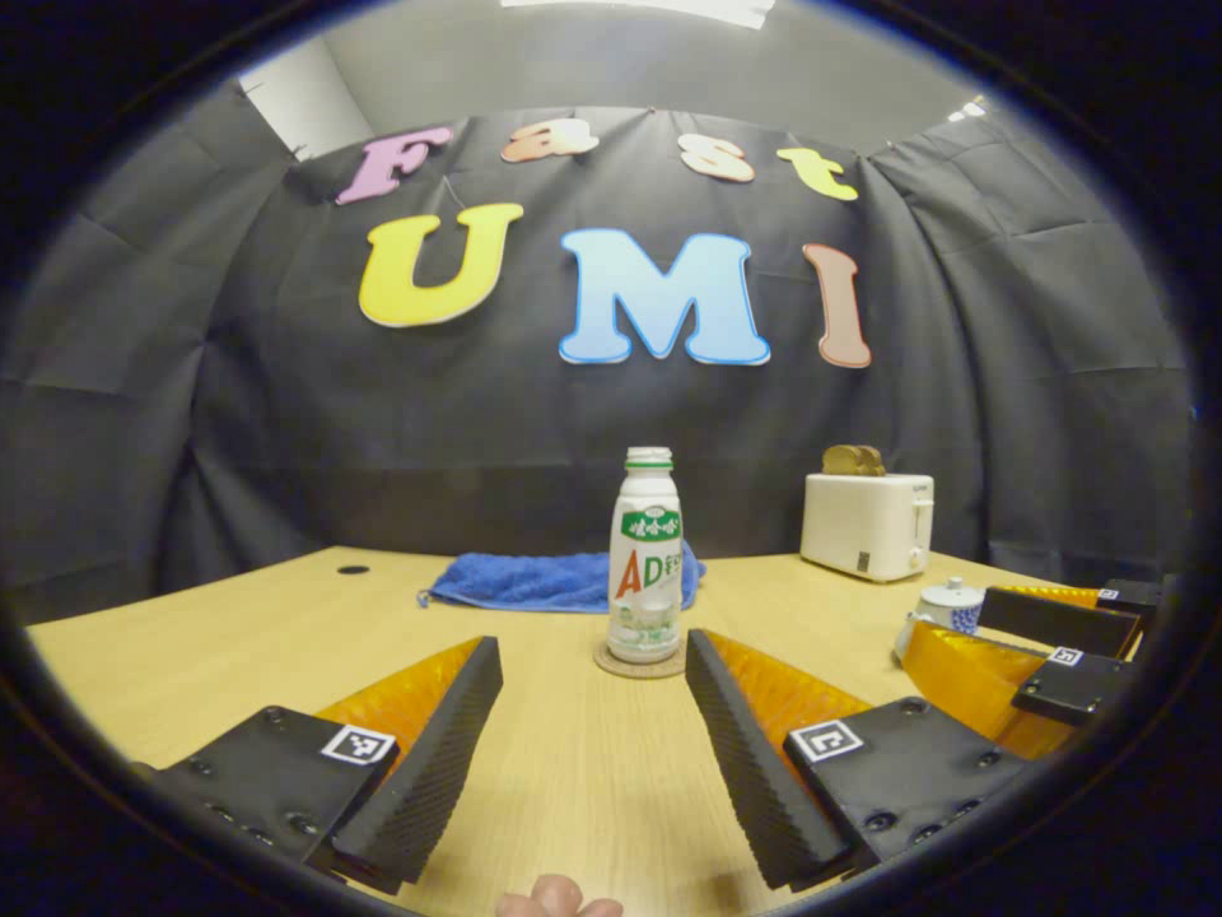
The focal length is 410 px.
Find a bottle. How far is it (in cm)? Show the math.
Position in the image: (644, 536)
Edge pixels: (609, 554), (682, 556)
Span in pixels = √((682 - 609)² + (556 - 554)²) = 73 px
Physical span ≈ 5.8 cm
Distance = focal length × physical span / span in pixels = 410 × 5.8 / 73 = 32.6 cm
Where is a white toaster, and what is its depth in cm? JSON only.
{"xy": [866, 526], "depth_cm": 50.1}
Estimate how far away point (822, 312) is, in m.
0.695
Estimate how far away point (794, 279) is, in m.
0.692
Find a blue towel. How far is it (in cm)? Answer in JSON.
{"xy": [491, 581], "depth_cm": 48.9}
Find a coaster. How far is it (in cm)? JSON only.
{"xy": [611, 664], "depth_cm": 31.5}
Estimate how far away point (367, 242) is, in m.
0.660
